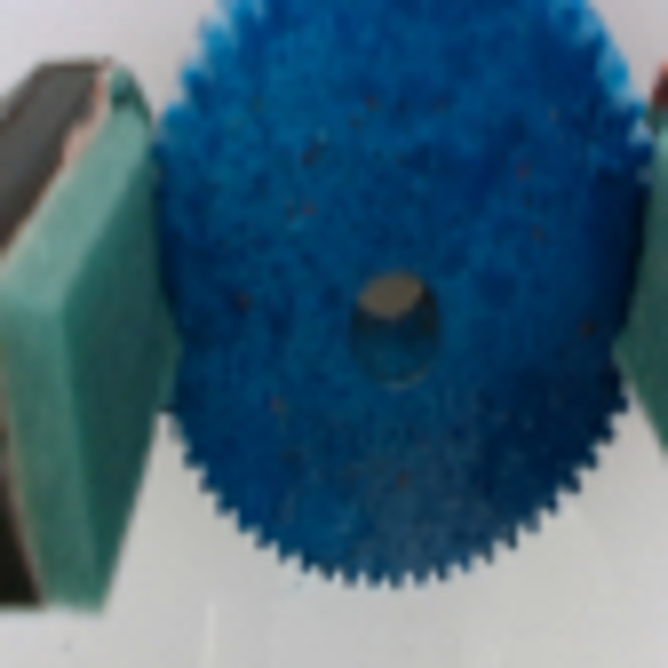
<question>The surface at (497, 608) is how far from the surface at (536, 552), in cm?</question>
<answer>roughly 4.1cm</answer>
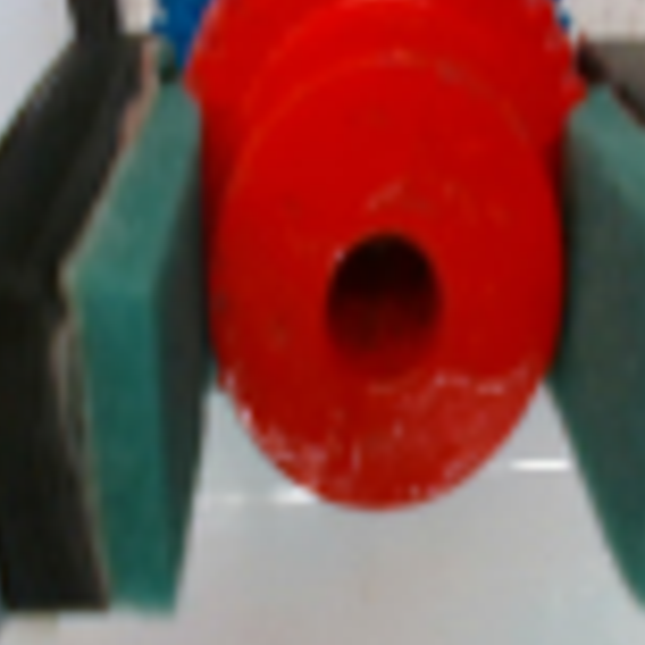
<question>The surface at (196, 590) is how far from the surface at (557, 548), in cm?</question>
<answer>roughly 24.1cm</answer>
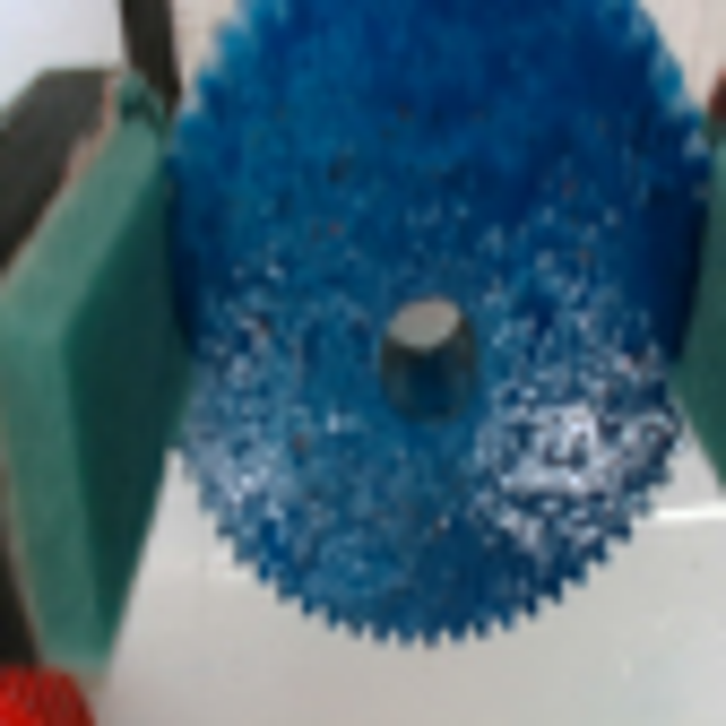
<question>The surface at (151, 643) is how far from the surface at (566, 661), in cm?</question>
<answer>roughly 28.7cm</answer>
